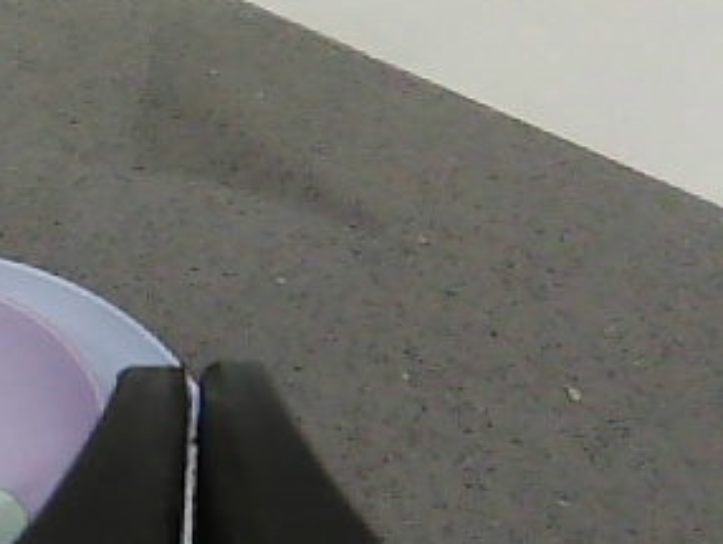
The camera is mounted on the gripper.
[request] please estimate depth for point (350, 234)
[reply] roughly 58.5 centimetres
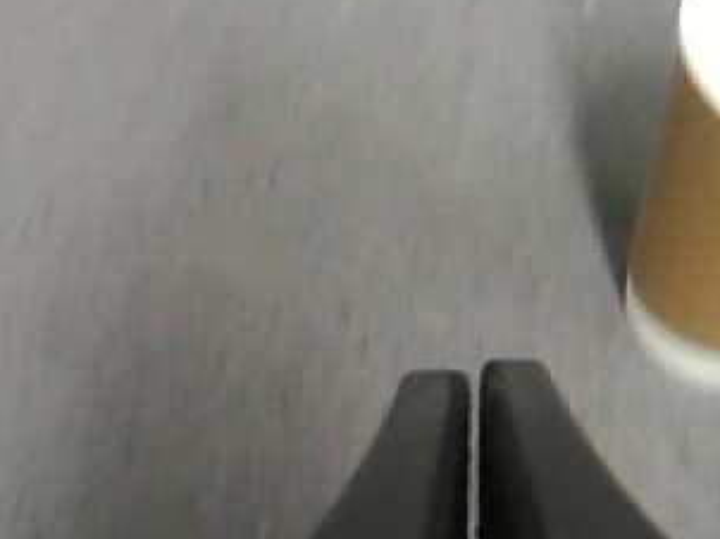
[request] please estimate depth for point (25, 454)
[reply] roughly 36.9 centimetres
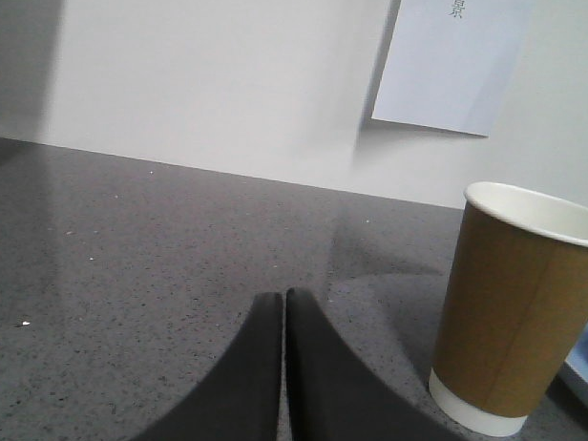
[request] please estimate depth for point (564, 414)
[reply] roughly 30.3 centimetres
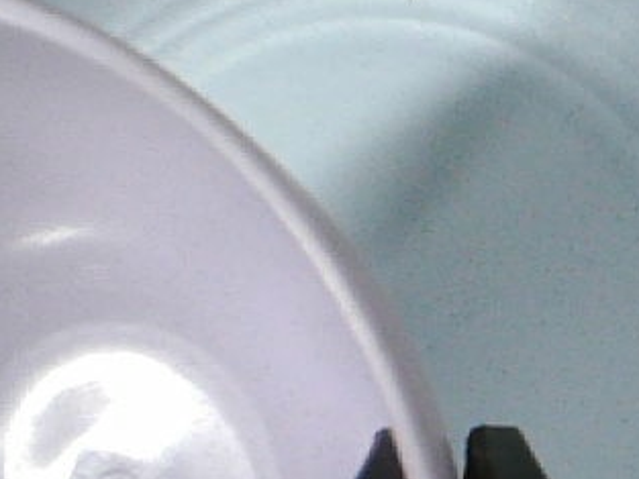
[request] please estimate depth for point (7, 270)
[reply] roughly 16.0 centimetres
